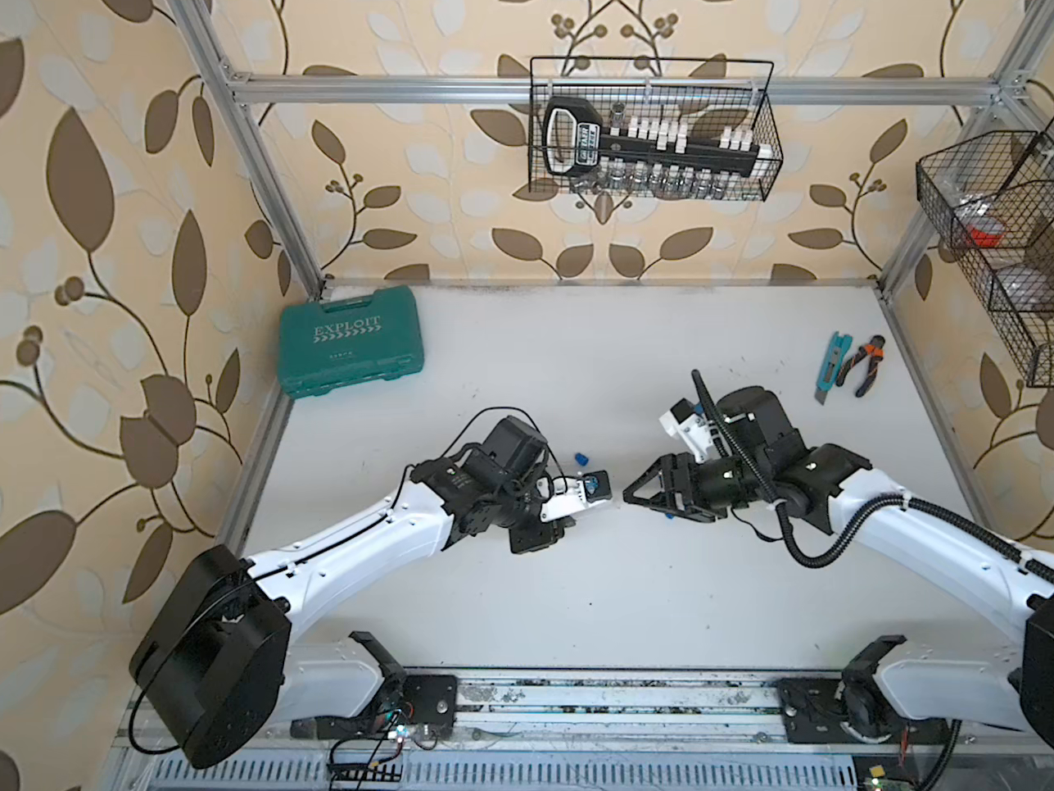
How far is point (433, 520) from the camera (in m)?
0.561
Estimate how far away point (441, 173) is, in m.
1.068
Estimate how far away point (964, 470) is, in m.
1.019
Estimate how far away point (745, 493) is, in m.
0.687
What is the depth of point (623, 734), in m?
0.745
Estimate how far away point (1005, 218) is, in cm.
89.3
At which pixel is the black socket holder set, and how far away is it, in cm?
(575, 134), 85.1 cm
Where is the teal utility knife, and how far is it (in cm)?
(830, 363), 109.3 cm
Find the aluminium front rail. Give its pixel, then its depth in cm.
(511, 710), 76.6 cm
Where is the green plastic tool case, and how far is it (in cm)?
(332, 341), 107.4 cm
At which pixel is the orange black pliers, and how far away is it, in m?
(873, 352), 1.099 m
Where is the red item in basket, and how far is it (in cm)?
(982, 231), 82.1 cm
